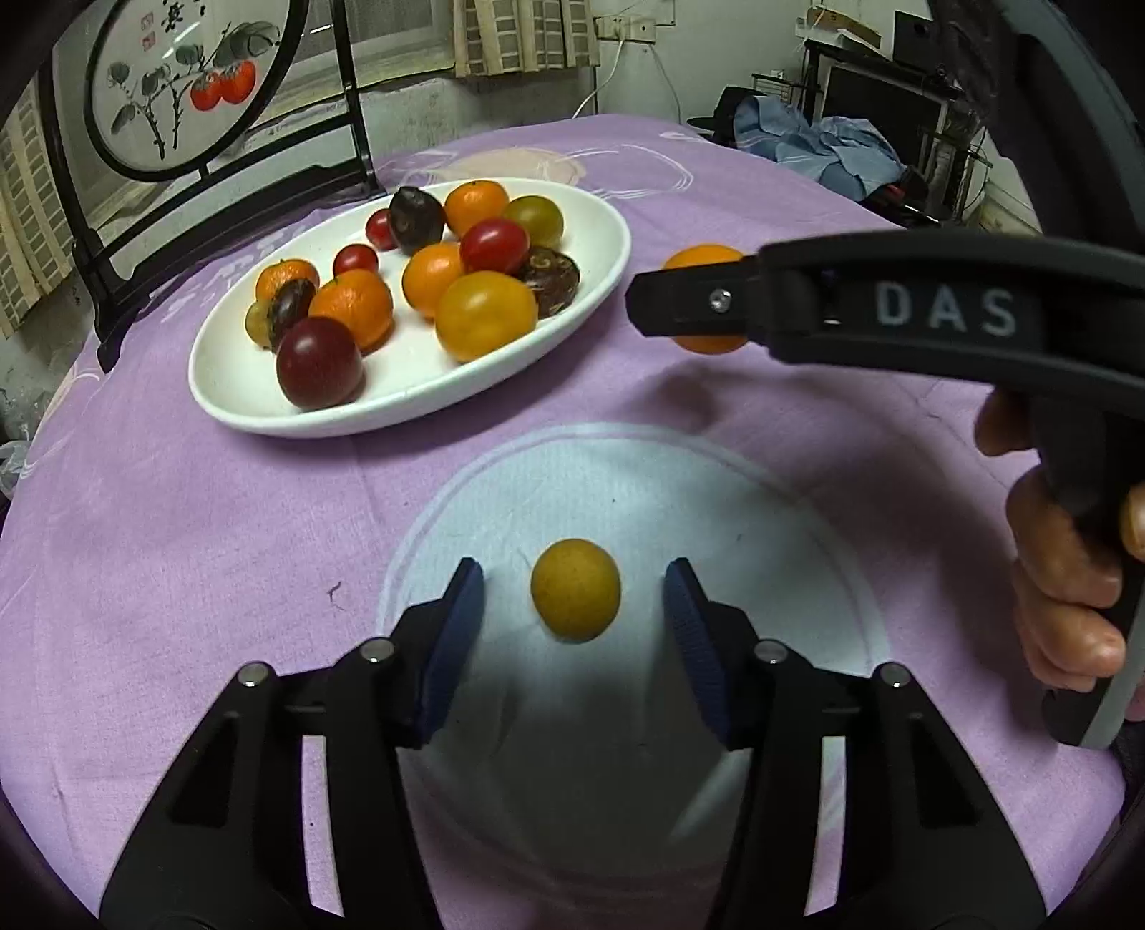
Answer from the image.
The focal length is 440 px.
Before I do anything, I need to know how wide the small yellow fruit is.
Best guess: 1.0 inches.
At what distance from the camera does the small yellow fruit appear?
About 4.3 inches from the camera.
